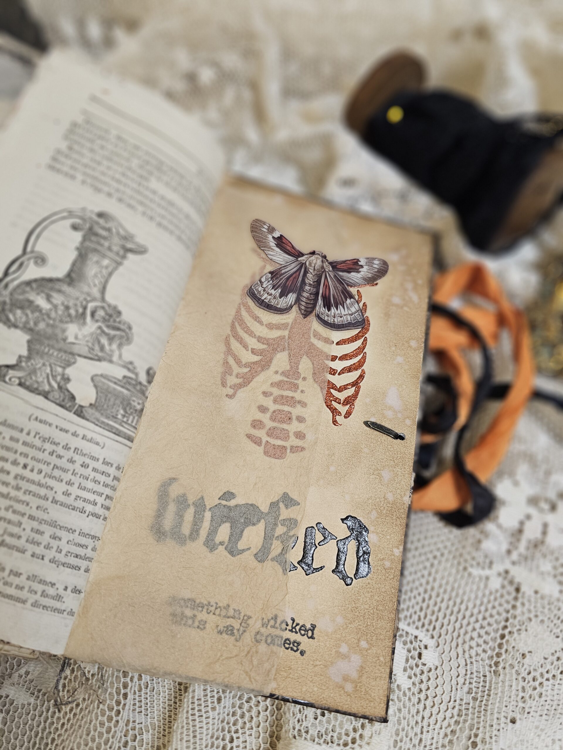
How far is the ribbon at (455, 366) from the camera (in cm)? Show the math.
Edge pixels: (479, 263), (452, 512)
Physical size ≈ 9.3 cm
Apparent size = √((479 - 452)² + (512 - 263)²) = 250 px
Focal length ≈ 500 px
Distance from the camera = focal length · physical size / apparent size = 500 · 9.3 / 250 = 18.6 cm
